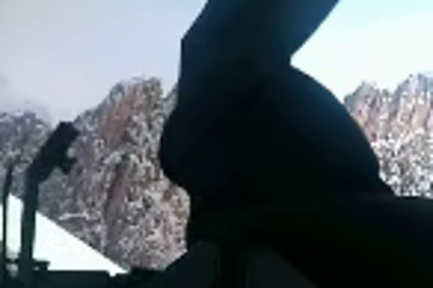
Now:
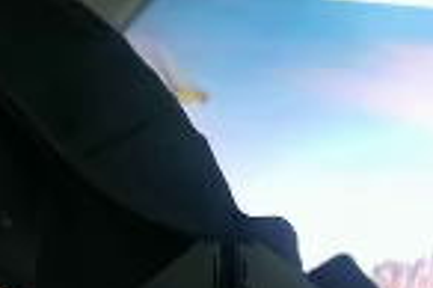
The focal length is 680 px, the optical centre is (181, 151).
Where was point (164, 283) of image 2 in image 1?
on the gripper
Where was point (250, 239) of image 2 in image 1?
on the gripper
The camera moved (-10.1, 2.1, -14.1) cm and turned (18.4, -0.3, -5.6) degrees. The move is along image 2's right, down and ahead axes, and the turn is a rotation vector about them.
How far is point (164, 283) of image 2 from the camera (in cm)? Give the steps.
Same point in image 1: it moves with the camera, so can't triangulate
Estimated depth ≈ 13.0 cm
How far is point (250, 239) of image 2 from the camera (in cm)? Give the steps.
Same point in image 1: it moves with the camera, so can't triangulate
Estimated depth ≈ 15.6 cm
